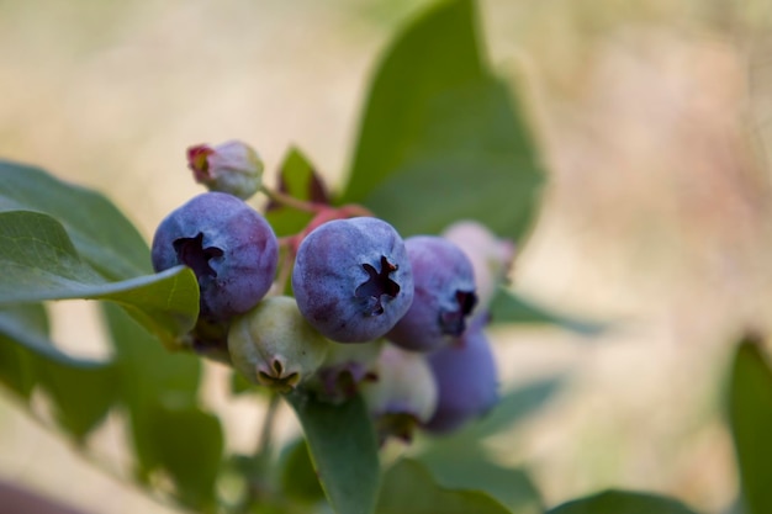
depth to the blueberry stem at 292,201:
186 millimetres.
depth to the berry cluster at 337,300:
160 millimetres.
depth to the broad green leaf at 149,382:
226 millimetres.
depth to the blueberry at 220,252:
162 millimetres.
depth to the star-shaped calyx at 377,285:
162 millimetres.
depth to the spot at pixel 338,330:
162 millimetres.
